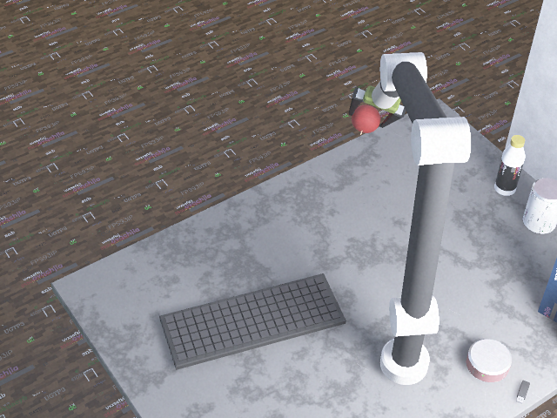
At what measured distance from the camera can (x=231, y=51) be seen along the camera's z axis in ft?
13.251

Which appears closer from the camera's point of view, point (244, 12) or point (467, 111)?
point (467, 111)

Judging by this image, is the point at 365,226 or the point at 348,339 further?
the point at 365,226

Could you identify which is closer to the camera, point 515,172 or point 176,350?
point 176,350

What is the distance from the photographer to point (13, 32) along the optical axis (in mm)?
4098

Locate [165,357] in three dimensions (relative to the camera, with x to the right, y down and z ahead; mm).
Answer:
(-223, 294, 1950)

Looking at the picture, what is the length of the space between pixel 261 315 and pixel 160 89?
2.035 m

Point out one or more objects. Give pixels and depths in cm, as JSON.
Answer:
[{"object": "keyboard", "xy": [251, 320], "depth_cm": 199.3}, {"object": "can", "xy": [541, 206], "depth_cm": 212.6}]

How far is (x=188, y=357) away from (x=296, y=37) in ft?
7.914

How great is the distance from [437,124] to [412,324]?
0.435 metres

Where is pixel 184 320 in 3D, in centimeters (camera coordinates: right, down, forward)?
(-19.1, 22.5, 199.5)

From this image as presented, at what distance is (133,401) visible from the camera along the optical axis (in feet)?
6.174

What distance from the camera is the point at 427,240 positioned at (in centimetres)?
165.7

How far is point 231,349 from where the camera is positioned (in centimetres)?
194.9

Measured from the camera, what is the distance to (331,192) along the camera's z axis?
7.424ft

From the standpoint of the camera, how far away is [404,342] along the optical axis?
184.9 centimetres

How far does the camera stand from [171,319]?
1.992 m

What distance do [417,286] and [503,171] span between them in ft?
1.960
